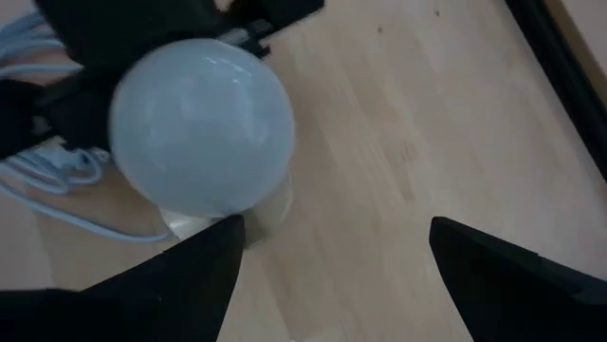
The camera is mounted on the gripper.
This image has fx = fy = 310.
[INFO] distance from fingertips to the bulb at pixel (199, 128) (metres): 0.056
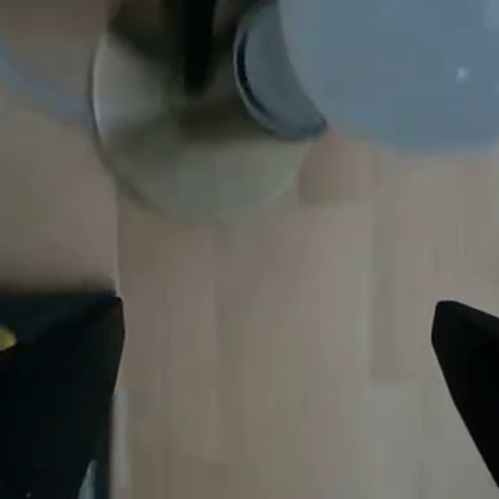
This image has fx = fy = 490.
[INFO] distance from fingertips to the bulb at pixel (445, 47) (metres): 0.062
